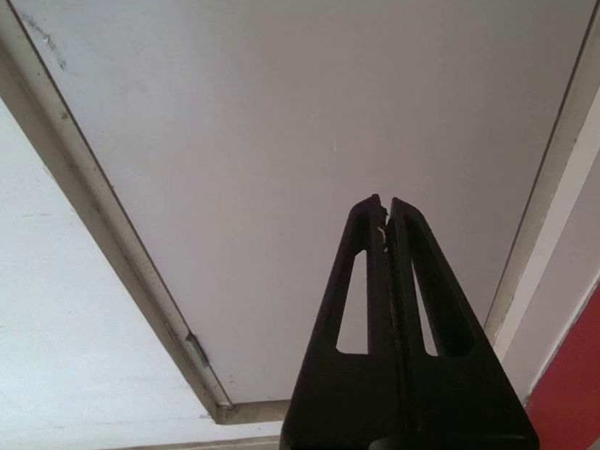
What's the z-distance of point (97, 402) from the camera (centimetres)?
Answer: 93.9
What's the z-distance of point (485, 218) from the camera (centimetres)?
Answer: 61.1
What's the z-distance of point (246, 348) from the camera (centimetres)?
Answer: 85.3
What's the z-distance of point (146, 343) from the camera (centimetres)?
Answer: 77.8
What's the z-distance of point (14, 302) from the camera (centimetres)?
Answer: 69.0
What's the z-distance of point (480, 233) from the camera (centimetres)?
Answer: 63.3
